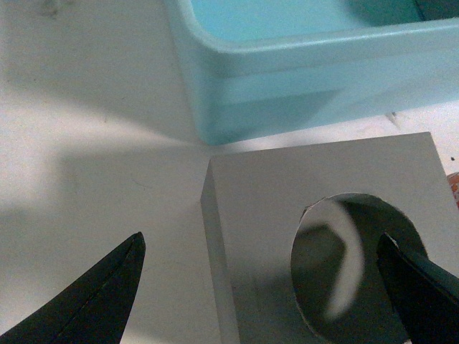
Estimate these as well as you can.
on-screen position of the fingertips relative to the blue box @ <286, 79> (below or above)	below
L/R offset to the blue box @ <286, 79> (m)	right by 0.013
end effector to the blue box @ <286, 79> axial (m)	0.037
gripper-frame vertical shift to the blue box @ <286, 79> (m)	up by 0.047
